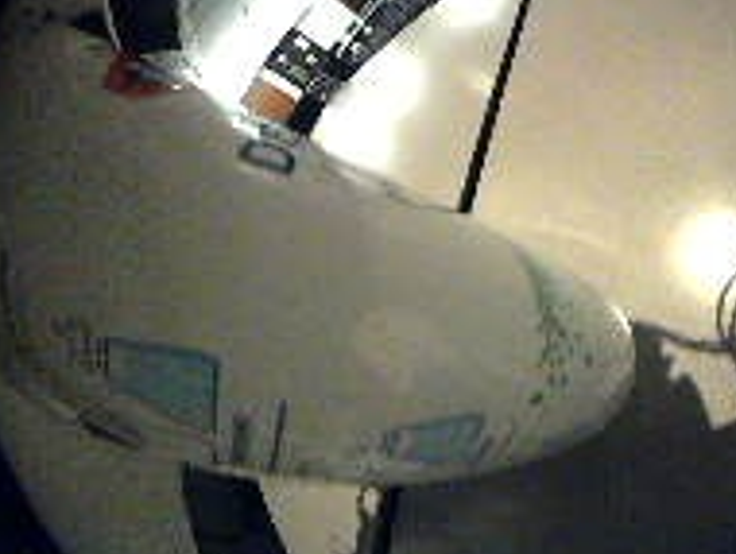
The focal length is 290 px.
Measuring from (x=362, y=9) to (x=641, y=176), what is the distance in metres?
5.59

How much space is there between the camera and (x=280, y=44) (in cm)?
398.1

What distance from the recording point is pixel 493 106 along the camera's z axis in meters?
0.16

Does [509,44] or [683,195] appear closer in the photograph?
[683,195]

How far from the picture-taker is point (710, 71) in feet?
0.13

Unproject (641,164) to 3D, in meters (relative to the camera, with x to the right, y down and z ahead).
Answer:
(0.100, -0.042, 0.071)

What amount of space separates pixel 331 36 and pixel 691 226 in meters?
5.70

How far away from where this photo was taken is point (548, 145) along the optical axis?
0.374 feet

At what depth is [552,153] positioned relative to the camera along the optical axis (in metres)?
0.11

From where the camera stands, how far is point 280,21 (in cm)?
382.3

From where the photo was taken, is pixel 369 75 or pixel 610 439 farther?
pixel 369 75

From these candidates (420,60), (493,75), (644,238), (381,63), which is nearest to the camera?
(644,238)

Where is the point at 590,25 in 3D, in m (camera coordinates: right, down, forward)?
(0.125, -0.161, 0.102)

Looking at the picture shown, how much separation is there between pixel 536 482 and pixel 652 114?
15.7cm

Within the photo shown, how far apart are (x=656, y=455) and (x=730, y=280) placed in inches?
2.31

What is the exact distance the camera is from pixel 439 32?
310 mm

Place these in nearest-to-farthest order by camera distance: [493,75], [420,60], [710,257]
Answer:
[710,257]
[493,75]
[420,60]

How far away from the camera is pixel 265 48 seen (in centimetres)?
416.9

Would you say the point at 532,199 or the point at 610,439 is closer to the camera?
the point at 610,439

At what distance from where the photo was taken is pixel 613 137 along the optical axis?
0.271ft

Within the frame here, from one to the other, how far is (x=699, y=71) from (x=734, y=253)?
8.9cm

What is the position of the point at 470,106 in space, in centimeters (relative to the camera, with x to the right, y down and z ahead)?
(6.6, -12.2, 17.7)

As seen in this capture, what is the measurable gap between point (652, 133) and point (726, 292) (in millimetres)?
72
